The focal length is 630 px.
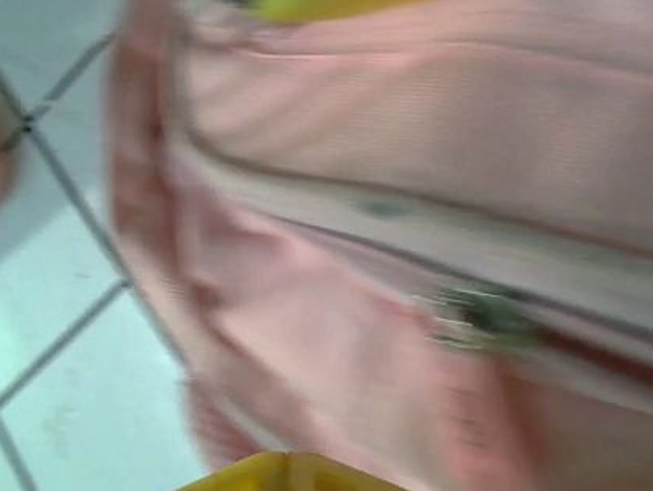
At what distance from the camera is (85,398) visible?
0.878 feet

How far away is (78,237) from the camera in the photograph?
10.95 inches

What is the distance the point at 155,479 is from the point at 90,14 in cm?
21.5

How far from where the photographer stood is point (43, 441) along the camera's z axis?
0.893 feet

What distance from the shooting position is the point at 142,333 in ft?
0.861

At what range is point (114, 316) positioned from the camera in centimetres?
26.8

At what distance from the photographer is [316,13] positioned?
0.331 feet

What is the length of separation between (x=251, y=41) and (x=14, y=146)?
187mm

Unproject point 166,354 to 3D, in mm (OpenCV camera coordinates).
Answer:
(-68, 46, 258)

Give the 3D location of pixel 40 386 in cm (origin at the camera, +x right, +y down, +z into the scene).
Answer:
(-13.2, 6.5, 27.6)

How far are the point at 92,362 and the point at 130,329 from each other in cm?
2.5

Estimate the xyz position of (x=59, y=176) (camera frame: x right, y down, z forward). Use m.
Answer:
(-0.126, -0.033, 0.285)

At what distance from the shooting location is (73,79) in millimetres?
289

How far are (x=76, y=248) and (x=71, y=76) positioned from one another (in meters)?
0.083

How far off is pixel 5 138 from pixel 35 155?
0.88 inches

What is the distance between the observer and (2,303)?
288 millimetres

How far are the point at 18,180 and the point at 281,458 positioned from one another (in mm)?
260

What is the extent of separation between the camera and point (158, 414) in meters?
0.256
